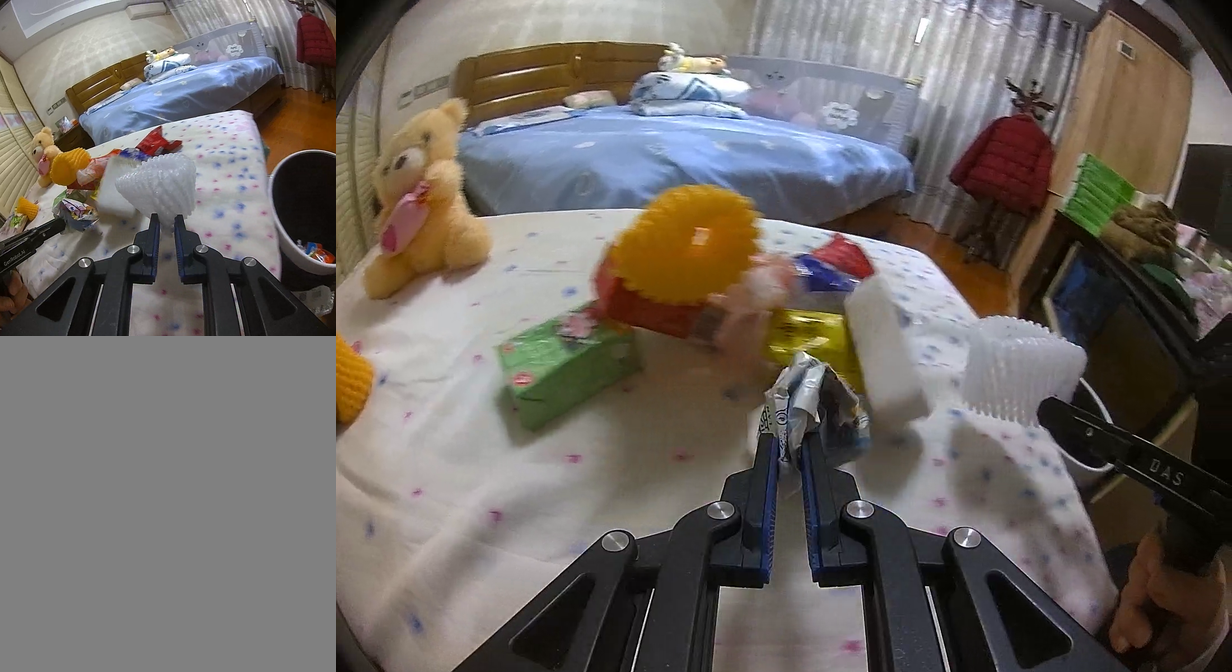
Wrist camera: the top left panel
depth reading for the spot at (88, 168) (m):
0.234
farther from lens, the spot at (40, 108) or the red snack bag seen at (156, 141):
spot at (40, 108)
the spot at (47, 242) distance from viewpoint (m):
0.233
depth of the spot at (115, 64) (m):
2.085
